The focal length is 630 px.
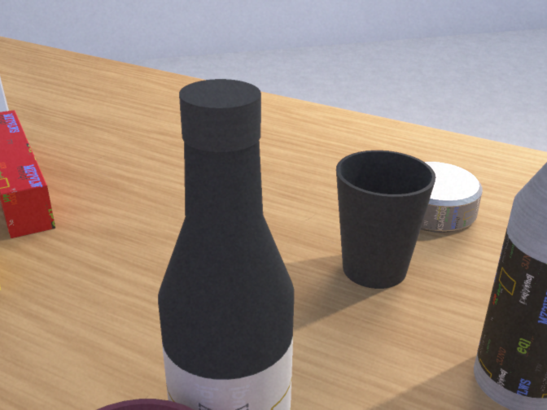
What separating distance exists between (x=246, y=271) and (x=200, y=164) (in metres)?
0.048

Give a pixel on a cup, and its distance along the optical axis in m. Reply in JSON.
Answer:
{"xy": [381, 217], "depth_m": 0.459}

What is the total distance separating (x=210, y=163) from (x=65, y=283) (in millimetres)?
320

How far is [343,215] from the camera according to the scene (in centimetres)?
48.5

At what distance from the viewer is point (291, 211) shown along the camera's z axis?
1.990ft

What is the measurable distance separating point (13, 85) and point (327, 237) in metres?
0.550

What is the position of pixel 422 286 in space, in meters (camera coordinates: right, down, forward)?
(0.121, 0.067, 0.506)

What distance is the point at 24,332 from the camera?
45.9 centimetres

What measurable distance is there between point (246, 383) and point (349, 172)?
26.8 centimetres

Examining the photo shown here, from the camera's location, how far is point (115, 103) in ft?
2.741

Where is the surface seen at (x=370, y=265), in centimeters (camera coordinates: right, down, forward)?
(7.6, 4.8, 49.0)

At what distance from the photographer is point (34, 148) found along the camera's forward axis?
0.717 metres

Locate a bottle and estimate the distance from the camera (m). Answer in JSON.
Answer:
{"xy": [225, 264], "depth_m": 0.248}

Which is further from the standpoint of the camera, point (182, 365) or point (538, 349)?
point (538, 349)

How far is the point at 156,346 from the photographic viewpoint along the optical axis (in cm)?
44.6

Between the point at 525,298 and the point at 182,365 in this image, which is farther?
the point at 525,298

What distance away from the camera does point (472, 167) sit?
0.691m

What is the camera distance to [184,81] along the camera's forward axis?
913mm

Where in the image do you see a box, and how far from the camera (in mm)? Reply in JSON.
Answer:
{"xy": [16, 175], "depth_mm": 567}

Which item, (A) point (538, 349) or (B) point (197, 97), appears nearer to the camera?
(B) point (197, 97)
